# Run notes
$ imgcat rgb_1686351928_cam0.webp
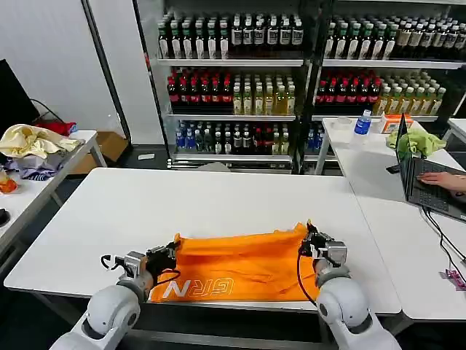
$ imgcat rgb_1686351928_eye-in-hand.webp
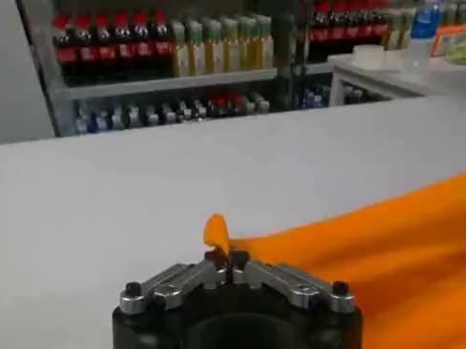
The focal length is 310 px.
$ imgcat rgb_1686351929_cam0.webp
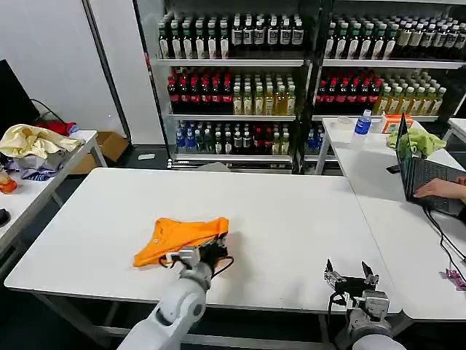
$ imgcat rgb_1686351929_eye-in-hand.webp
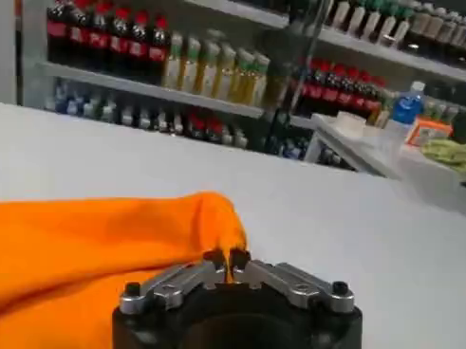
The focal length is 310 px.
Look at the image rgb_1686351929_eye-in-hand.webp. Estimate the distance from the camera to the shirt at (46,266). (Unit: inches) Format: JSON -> {"answer_in": 9.3}
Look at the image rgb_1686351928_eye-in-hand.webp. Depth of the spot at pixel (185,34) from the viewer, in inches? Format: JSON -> {"answer_in": 49.4}
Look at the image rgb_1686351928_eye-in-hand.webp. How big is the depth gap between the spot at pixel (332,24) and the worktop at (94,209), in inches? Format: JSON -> {"answer_in": 40.3}
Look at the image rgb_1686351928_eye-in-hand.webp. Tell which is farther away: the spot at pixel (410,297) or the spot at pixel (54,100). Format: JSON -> {"answer": "spot at pixel (54,100)"}
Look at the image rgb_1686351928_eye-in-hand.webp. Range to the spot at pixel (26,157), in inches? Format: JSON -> {"answer_in": 19.5}
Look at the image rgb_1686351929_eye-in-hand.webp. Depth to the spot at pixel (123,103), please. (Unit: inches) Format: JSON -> {"answer_in": 54.4}
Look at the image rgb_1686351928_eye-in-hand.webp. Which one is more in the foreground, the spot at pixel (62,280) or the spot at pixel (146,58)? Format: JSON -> {"answer": "spot at pixel (62,280)"}
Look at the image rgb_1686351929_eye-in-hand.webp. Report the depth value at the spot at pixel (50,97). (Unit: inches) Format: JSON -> {"answer_in": 48.9}
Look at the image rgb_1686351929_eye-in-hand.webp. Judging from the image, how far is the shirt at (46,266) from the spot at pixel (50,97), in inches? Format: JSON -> {"answer_in": 49.0}
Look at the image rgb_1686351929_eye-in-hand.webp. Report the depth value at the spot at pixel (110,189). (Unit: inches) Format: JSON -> {"answer_in": 14.3}
